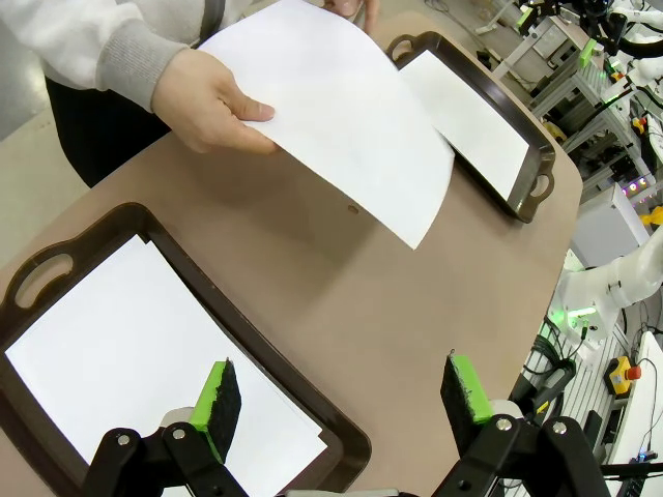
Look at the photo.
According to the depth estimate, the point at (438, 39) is 704 millimeters from the camera.
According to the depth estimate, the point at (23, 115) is 1207 millimeters from the camera.
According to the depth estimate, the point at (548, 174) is 665 millimeters from the camera.
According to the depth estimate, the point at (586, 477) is 68 millimeters from the camera.
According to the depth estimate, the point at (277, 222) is 450 millimeters from the camera.
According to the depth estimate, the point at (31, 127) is 1212 millimeters from the camera.
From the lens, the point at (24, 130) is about 1194 millimeters away.
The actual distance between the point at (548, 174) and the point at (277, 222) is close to 565 millimeters.
